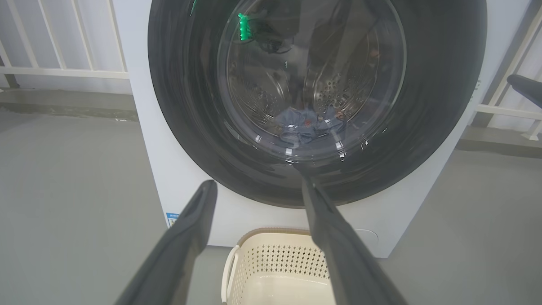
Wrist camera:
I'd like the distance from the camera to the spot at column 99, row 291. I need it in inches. 18.7
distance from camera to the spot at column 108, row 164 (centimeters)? 88.7
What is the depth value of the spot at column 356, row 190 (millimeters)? 417
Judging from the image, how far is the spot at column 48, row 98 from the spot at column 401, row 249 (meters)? 1.829
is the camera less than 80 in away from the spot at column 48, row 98 yes
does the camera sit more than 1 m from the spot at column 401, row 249 no
